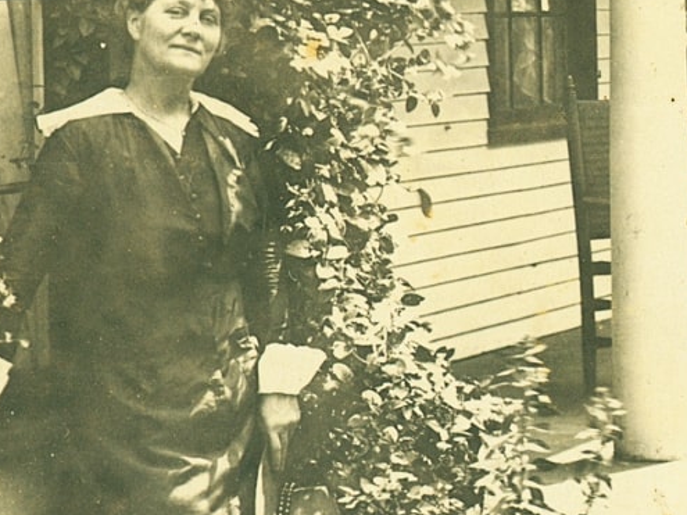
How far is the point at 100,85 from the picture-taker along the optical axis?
12.7 ft

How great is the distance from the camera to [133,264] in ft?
12.7

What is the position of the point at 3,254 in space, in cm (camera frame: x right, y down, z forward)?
(-72, -1, 375)

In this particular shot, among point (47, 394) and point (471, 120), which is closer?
point (47, 394)

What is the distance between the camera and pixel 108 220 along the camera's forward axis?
3832 millimetres

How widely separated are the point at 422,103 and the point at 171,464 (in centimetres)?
288

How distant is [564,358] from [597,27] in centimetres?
173

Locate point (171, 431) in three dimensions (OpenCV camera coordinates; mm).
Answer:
(-381, 383, 3922)

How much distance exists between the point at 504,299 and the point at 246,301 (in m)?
3.34

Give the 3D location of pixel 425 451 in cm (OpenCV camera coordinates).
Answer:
(20, 47, 430)

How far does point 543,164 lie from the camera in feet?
24.9

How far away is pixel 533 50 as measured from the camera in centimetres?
759

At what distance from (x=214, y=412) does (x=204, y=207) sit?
1.52 ft

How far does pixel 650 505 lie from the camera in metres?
4.81

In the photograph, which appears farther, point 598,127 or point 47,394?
point 598,127

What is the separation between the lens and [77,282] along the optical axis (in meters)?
3.83

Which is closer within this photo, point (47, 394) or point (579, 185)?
point (47, 394)

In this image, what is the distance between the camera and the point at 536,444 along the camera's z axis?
434cm

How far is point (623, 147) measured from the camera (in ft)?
16.7

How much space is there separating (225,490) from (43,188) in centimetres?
81

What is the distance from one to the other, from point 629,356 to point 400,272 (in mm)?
1572
